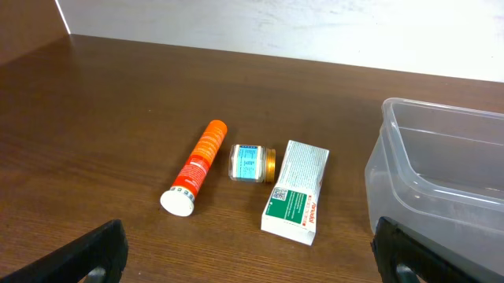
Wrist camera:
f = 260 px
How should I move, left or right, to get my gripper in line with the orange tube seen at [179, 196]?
To grasp the orange tube seen at [179, 196], the jaws have to slide left.
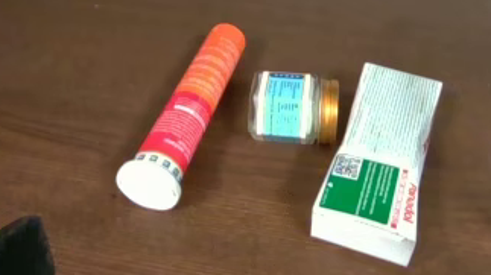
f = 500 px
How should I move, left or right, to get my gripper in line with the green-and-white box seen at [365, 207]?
To grasp the green-and-white box seen at [365, 207], the jaws have to slide right.
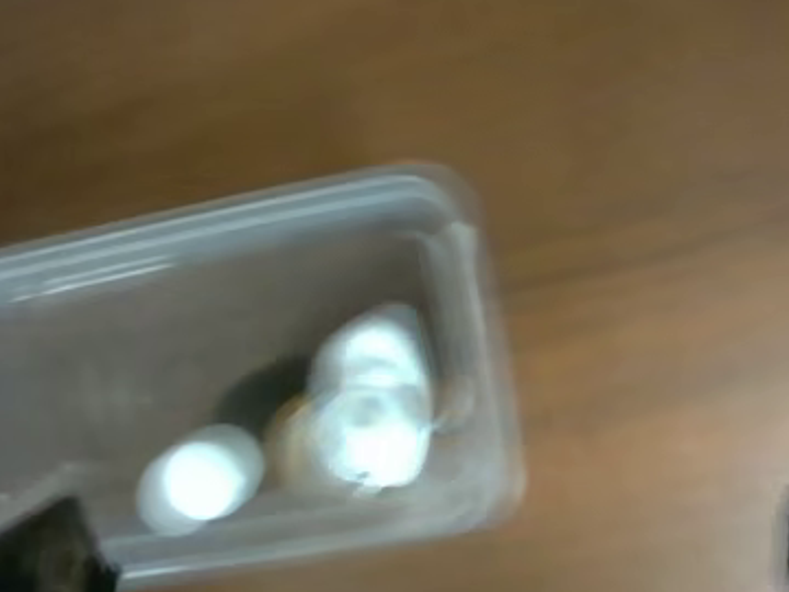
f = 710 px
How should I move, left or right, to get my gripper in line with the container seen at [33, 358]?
To grasp the container seen at [33, 358], the jaws have to slide left.
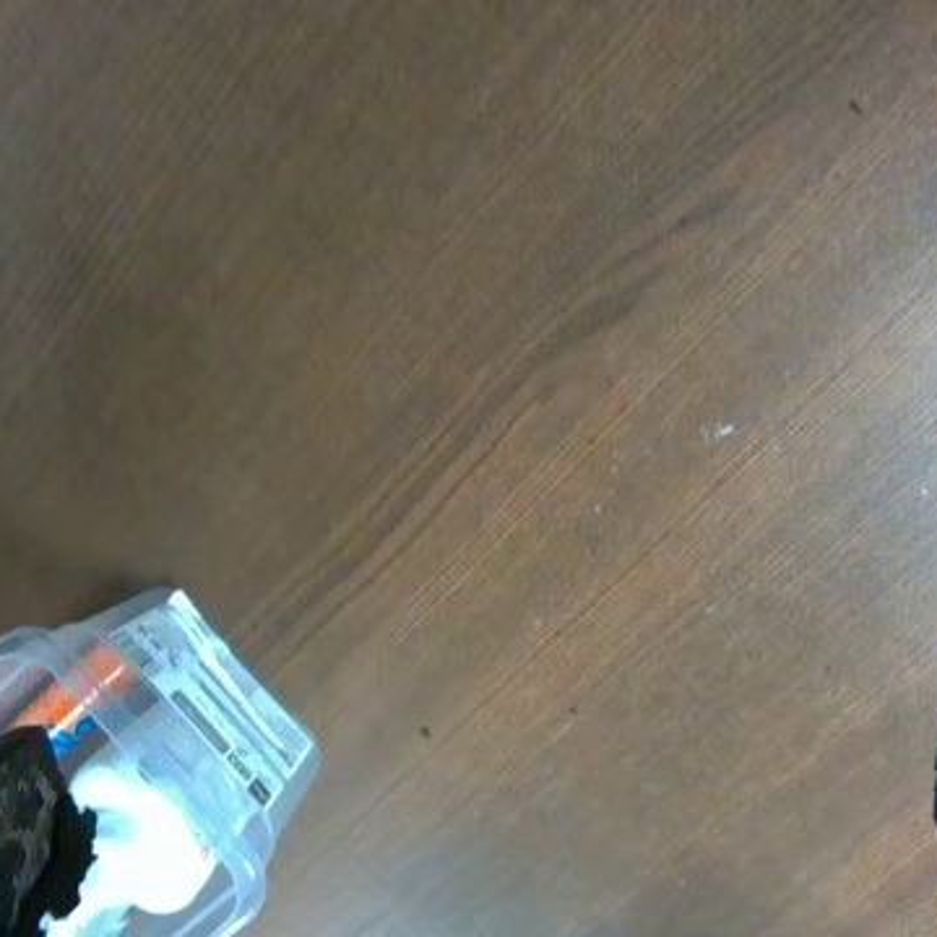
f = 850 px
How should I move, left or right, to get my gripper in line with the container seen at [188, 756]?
To grasp the container seen at [188, 756], the jaws have to slide left.
